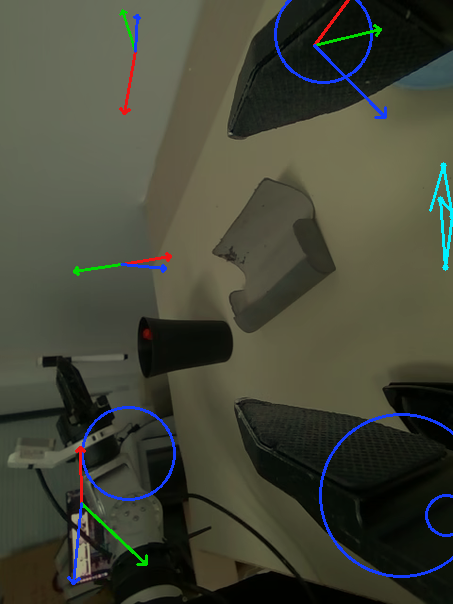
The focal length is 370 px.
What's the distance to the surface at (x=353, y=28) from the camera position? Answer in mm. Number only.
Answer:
62
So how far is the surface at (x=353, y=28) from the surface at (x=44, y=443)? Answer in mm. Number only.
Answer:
479
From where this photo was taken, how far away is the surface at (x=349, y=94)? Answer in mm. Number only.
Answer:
80
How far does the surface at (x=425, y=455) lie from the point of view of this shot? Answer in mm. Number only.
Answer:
66
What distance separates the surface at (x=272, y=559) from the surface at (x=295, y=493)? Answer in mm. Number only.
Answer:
438
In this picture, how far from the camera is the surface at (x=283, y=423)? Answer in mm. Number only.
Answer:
82
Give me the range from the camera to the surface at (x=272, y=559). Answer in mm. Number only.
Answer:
419
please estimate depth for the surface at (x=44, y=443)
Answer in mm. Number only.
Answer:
428
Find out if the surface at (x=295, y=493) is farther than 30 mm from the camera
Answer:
Yes.
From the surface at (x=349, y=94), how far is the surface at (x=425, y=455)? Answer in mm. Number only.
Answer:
75
